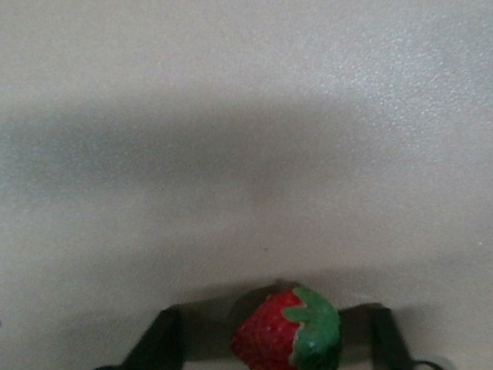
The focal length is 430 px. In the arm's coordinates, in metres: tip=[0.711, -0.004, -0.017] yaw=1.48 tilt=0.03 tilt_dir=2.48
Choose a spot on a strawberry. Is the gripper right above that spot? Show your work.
Strawberry: at (288, 341)
Spot straight below the gripper: (276, 324)
Offset right in the picture ≈ 0.005 m
Offset up in the picture ≈ 0.009 m (as if seen from straight overhead; perspective puts the point's pixel below the landing spot)
Picture right, in the arm's axes = (cos(yaw), sin(yaw)) = (cos(1.48), sin(1.48)) = (0.091, 0.996)
Picture up, in the arm's axes = (-sin(yaw), cos(yaw)) = (-0.996, 0.091)
Move = offset right × picture right + offset up × picture up = 0.005 × (0.091, 0.996) + 0.009 × (-0.996, 0.091) = (-0.009, 0.006) m
New position = tip + move = (0.711, -0.004) + (-0.009, 0.006) = (0.702, 0.002) m
Length of the move = √((-0.009)² + 0.006²) = 0.011 m
Lined up (within 0.02 m)? 0.011 < 0.02, so yes
